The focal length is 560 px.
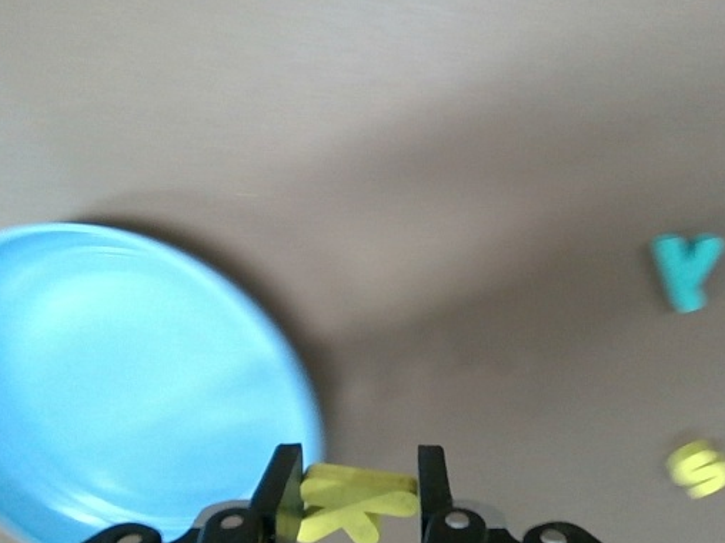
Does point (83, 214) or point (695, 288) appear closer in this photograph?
point (695, 288)

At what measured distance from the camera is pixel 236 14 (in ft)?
0.72

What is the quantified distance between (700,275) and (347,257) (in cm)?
14.9

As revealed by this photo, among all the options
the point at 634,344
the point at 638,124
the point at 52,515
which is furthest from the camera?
the point at 52,515

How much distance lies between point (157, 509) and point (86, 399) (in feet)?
0.23

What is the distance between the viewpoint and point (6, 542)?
1.115ft

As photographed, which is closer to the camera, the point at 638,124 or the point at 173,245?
the point at 638,124

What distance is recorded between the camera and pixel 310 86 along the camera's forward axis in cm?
22.5

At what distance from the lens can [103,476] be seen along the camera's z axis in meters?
0.30

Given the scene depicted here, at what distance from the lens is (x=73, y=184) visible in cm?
25.5

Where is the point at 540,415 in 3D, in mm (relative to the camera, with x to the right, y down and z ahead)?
(85, 68, 258)

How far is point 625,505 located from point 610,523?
0.01m

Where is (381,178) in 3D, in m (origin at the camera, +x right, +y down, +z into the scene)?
(0.008, -0.039, 0.233)

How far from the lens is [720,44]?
0.20 meters

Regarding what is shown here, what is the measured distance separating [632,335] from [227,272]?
0.606 ft

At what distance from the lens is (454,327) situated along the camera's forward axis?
250 millimetres

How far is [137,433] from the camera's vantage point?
28.8 centimetres

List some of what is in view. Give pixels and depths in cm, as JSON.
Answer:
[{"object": "blue plate", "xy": [103, 391], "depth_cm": 28.3}]
